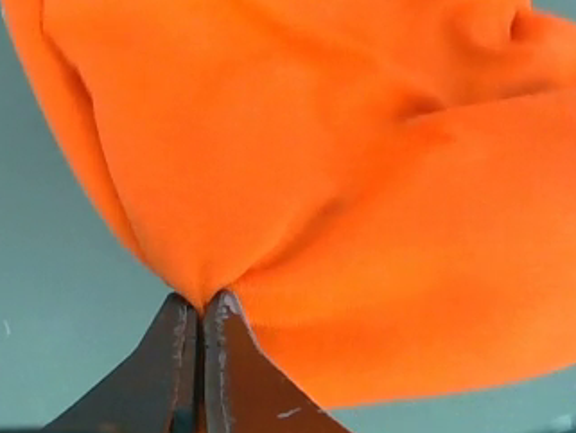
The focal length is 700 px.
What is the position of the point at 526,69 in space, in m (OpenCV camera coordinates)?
(0.086, -0.054, 0.269)

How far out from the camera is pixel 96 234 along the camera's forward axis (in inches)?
10.54

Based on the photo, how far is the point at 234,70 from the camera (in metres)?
0.233

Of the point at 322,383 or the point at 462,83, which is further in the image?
the point at 462,83

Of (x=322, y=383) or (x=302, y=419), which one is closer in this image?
(x=302, y=419)

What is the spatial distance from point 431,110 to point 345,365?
112 mm

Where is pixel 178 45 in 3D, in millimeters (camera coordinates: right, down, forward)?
(-37, -57, 231)

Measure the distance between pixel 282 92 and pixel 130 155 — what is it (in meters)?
0.057

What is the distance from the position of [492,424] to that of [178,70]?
0.227 m

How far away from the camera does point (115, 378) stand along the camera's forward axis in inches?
3.75

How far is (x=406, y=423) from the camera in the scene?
325 mm

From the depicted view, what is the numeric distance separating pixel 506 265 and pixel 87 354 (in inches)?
6.48

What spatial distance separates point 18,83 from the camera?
0.252 meters

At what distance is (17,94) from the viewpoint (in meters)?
0.252

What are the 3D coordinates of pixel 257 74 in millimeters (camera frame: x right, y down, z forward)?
(-11, -47, 235)

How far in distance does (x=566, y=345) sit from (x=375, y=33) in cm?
12.7

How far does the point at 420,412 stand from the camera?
1.075 feet

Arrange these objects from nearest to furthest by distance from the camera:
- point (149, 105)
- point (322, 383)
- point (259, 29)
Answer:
point (322, 383)
point (149, 105)
point (259, 29)

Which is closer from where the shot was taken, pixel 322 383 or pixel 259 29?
pixel 322 383

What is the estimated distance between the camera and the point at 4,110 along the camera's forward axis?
0.824 feet

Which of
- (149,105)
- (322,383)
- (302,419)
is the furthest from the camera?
(149,105)

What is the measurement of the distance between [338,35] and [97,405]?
19.4 cm

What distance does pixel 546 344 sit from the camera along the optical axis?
19.2 centimetres
